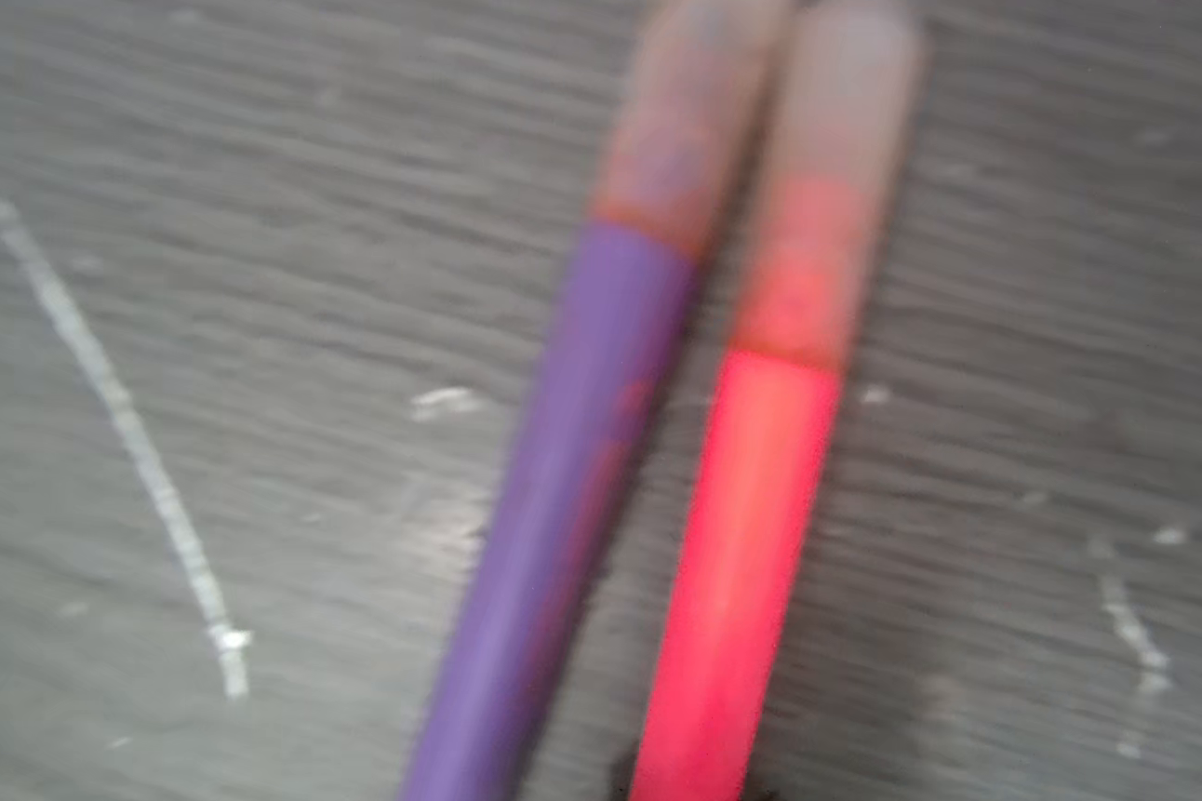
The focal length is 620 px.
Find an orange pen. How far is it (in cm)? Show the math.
Position in the image: (855, 66)
Opposite edges: (693, 499), (806, 528)
Span in the image = sqrt((806 - 693)^2 + (528 - 499)^2) = 117 px
Actual span ≈ 1.4 cm
Distance from the camera = focal length * actual span / span in the image = 620 * 1.4 / 117 = 7.4 cm
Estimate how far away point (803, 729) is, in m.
0.09
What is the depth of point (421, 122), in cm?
8.4
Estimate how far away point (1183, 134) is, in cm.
7.5
